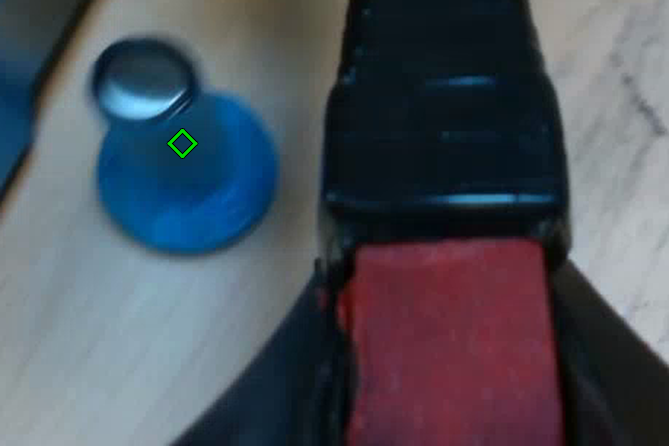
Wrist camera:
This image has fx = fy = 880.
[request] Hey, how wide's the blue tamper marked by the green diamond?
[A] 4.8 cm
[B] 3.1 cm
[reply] [A] 4.8 cm
